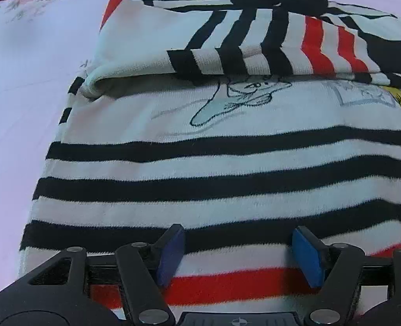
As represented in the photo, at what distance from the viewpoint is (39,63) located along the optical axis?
0.297 m

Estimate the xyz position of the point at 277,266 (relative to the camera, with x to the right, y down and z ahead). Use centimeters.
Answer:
(3.9, 5.3, 13.9)

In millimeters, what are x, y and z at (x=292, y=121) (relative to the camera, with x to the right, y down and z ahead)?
(67, -30, 206)

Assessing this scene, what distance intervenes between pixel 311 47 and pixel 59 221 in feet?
0.819

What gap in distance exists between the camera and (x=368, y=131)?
7.53 inches

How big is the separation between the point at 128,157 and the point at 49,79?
16.0cm

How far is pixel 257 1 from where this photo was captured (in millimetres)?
358

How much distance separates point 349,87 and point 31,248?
0.271 meters

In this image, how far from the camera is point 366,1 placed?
0.396 m

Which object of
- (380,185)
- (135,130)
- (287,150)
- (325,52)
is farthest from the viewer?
(325,52)

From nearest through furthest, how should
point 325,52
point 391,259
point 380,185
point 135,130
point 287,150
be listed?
point 391,259, point 380,185, point 287,150, point 135,130, point 325,52

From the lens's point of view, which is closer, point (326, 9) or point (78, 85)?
point (78, 85)

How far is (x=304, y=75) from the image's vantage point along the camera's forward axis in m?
0.244

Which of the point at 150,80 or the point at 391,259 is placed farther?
the point at 150,80

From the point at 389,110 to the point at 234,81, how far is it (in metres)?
0.137

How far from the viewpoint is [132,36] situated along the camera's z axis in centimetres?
29.5

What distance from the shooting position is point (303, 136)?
19.5 centimetres

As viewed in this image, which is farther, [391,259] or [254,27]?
[254,27]

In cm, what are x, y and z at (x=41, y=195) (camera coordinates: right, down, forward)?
(-10.6, 2.1, 17.2)

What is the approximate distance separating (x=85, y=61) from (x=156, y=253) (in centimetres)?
25.7

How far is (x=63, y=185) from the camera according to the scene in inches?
7.01

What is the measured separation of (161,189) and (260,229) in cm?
6.4

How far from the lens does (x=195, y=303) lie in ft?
0.431
